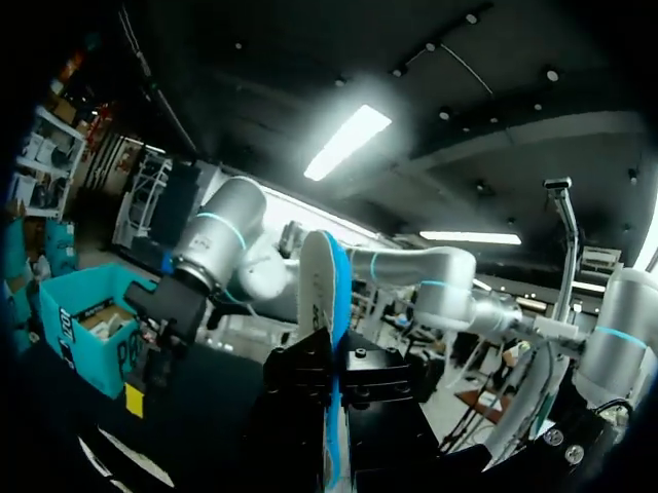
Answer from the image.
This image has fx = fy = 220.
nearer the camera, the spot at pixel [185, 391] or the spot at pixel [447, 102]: The spot at pixel [185, 391]
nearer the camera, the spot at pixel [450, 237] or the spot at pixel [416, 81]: The spot at pixel [416, 81]
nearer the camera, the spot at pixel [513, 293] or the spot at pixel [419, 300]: The spot at pixel [419, 300]
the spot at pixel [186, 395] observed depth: 0.36 m
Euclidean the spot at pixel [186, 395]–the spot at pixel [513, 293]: 6.33 m
